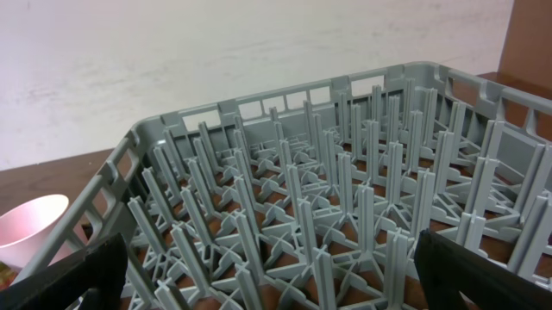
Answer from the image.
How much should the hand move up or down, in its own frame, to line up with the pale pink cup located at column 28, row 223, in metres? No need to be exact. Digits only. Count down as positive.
0.13
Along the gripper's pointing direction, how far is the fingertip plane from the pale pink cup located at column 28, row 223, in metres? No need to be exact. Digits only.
0.18
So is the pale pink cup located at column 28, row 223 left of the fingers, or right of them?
left
